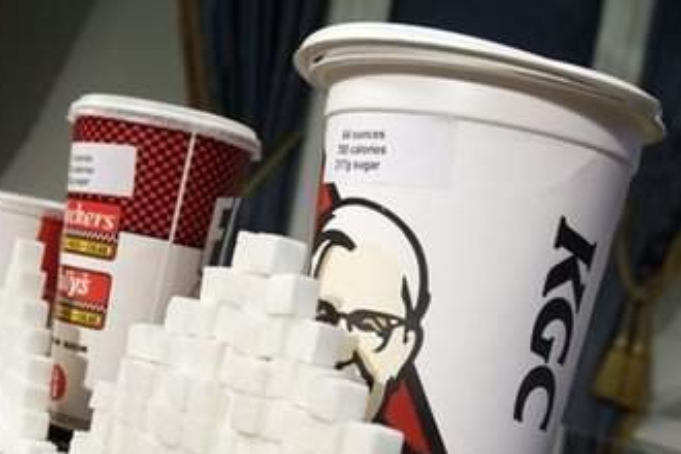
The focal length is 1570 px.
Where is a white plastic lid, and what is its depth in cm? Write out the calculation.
Position in the image: (465, 60)
Edge pixels: (308, 40), (659, 106)
Span in the image = sqrt((659 - 308)**2 + (106 - 40)**2) = 357 px
Physical span ~ 13.2 cm
Depth = focal length * physical span / span in the image = 1570 * 13.2 / 357 = 58.1 cm
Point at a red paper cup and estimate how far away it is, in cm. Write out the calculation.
Position in the image: (135, 228)
Edge pixels: (56, 422), (184, 108)
Span in the image = sqrt((184 - 56)**2 + (422 - 108)**2) = 339 px
Physical span ~ 16.0 cm
Depth = focal length * physical span / span in the image = 1570 * 16.0 / 339 = 74.1 cm
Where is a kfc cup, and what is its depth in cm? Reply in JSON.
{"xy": [465, 267], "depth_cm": 58.9}
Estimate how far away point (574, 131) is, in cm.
58.4
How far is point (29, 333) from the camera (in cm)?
72.8
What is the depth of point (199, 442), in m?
0.584
